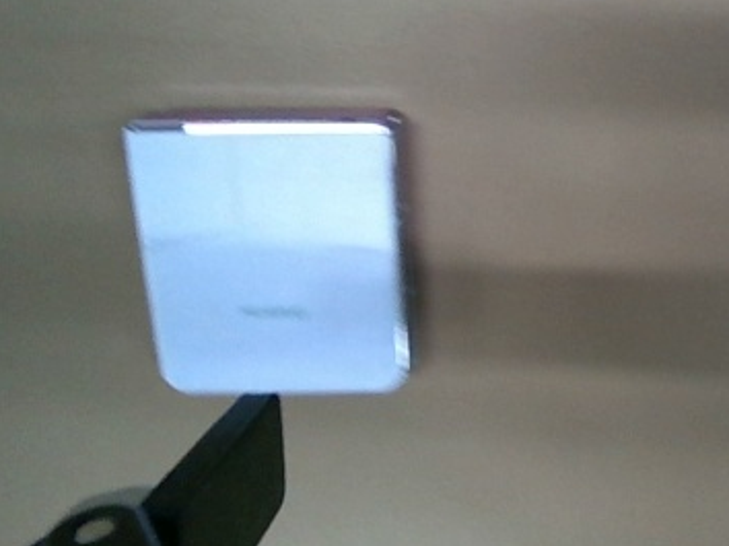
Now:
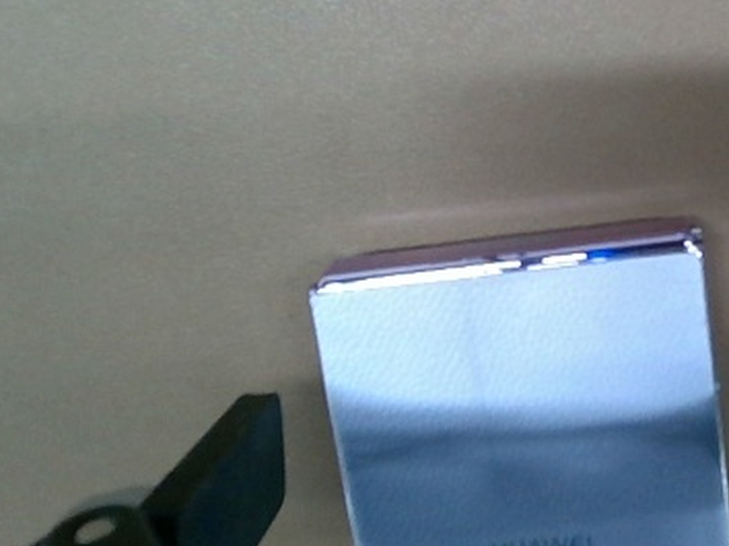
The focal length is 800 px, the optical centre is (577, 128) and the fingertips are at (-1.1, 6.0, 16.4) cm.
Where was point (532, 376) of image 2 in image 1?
[275, 203]
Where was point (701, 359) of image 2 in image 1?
[386, 203]
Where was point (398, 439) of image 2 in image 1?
[182, 234]
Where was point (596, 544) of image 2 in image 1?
[310, 315]
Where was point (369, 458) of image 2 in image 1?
[162, 245]
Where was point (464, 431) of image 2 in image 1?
[227, 234]
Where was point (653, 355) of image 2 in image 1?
[354, 197]
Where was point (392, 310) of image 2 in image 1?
[184, 150]
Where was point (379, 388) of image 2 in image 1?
[171, 199]
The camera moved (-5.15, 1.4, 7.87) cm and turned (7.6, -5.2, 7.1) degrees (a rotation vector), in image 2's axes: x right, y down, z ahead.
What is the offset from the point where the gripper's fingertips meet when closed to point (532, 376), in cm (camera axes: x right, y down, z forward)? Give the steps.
Same point in image 1: (275, 203)
Lens distortion: small
With the camera's turn undone = (275, 203) rotated by (-7.6, 5.2, -7.1) degrees = (367, 341)
Parallax in x = 367 - 532 = -165 px
Pixels from centre = 367 - 577 = -210 px
Depth = (focal length × move right - pixels from centre × move ahead) / parallax = (800 × (-5.15) - (-210) × 7.87) / (-165) = (-4120 - (-1652.7)) / (-165) = -2467.3 / (-165) = 15.0 cm
Right of the camera = (x - centre x) × depth / focal length = (532 - 577) × 15.0 / 800 = -0.8 cm
Down from the camera = (y - centre y) × depth / focal length = (376 - 128) × 15.0 / 800 = 4.7 cm
From the fingertips = (right, down, depth) - fingertips = (-0.8, 4.7, 15.0) - (-1.1, 6.0, 16.4) = (0.3, -1.3, -1.4) cm
Between the fingers? maybe
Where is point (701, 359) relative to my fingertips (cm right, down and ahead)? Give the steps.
Same point in image 1: (386, 203)
Lens distortion: small
With the camera's turn undone = (386, 203) rotated by (-7.6, 5.2, -7.1) degrees = (475, 329)
Parallax in x = 475 - 701 = -226 px
Pixels from centre = 475 - 577 = -102 px
Depth = (focal length × move right - pixels from centre × move ahead) / parallax = (800 × (-5.15) - (-102) × 7.87) / (-226) = (-4120 - (-802.74)) / (-226) = -3317.26 / (-226) = 14.7 cm
Right of the camera = (x - centre x) × depth / focal length = (701 - 577) × 14.7 / 800 = 2.3 cm
Down from the camera = (y - centre y) × depth / focal length = (359 - 128) × 14.7 / 800 = 4.2 cm
From the fingertips = (right, down, depth) - fingertips = (2.3, 4.2, 14.7) - (-1.1, 6.0, 16.4) = (3.4, -1.8, -1.7) cm
Between the fingers? no
